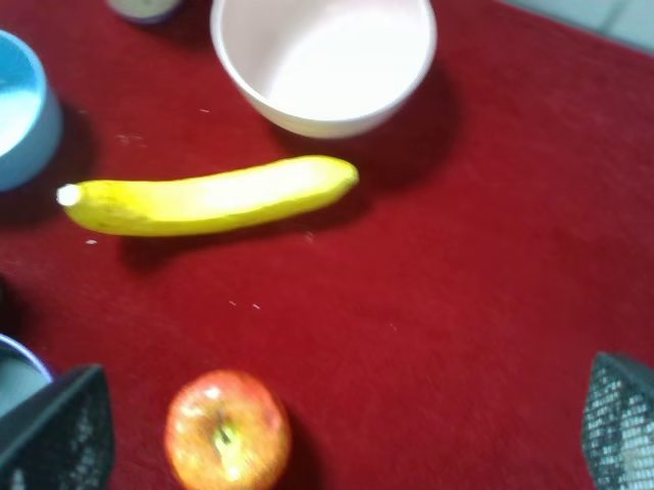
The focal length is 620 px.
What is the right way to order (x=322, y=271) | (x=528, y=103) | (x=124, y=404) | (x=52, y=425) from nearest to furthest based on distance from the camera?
(x=52, y=425) < (x=124, y=404) < (x=322, y=271) < (x=528, y=103)

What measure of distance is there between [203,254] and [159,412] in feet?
0.37

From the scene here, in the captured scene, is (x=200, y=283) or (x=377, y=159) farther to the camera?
(x=377, y=159)

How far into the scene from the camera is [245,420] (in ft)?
1.15

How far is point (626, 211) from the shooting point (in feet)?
1.55

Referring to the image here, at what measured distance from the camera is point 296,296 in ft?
1.44

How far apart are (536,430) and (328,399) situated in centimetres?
14.0

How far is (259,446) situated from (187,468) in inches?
1.55

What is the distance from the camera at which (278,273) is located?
44.5cm

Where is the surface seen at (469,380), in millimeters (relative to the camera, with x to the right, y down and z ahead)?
(96, 91, 427)

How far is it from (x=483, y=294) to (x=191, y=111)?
26.2 centimetres

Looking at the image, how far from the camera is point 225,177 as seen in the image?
44.0 cm

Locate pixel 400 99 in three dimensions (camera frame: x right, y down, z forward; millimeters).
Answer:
(47, -99, 418)

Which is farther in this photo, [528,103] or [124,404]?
[528,103]

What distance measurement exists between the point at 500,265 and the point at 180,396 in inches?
9.55

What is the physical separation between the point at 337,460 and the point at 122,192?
0.736ft

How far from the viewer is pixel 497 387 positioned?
426mm

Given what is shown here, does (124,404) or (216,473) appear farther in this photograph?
(124,404)

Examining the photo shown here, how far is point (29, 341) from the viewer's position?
0.42m

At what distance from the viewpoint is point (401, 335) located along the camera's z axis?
0.43 meters

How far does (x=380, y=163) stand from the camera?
0.48 m

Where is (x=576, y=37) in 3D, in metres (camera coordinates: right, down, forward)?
(0.207, -0.175, 0.525)

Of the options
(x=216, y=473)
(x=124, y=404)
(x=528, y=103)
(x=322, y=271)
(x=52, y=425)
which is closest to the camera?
(x=52, y=425)
